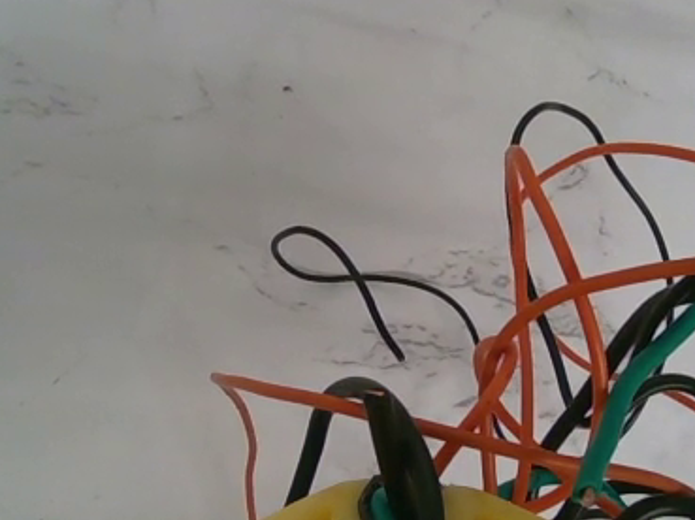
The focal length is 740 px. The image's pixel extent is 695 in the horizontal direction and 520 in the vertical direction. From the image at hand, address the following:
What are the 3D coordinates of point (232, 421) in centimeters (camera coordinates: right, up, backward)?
(-3.1, -4.4, -20.2)

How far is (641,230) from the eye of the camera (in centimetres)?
24.2

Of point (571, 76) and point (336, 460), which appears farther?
point (571, 76)

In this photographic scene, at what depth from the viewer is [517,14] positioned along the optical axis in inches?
9.52

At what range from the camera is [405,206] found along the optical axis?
0.732 ft

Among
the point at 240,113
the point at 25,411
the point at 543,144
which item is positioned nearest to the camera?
the point at 25,411

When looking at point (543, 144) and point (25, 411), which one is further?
point (543, 144)

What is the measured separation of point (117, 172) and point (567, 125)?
0.14 metres

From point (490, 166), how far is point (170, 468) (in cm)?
13.0

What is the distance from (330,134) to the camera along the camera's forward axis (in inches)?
8.68

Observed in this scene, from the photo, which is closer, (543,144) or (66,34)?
(66,34)

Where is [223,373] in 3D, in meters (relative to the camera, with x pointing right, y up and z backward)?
(-0.034, -0.031, -0.203)

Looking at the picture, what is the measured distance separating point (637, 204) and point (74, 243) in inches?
6.92

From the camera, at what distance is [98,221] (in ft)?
0.66

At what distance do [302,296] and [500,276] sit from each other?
6.3cm

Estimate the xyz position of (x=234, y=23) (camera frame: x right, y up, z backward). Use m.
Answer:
(-0.032, 0.068, -0.218)

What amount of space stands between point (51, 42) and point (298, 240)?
8.4 centimetres

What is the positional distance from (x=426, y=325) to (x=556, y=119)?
3.23 inches

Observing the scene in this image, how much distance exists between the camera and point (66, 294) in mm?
197

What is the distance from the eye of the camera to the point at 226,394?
0.664 feet

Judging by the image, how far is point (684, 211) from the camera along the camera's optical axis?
247 millimetres

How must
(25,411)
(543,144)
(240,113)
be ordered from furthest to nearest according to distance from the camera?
(543,144), (240,113), (25,411)

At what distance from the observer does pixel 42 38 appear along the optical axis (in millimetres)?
205
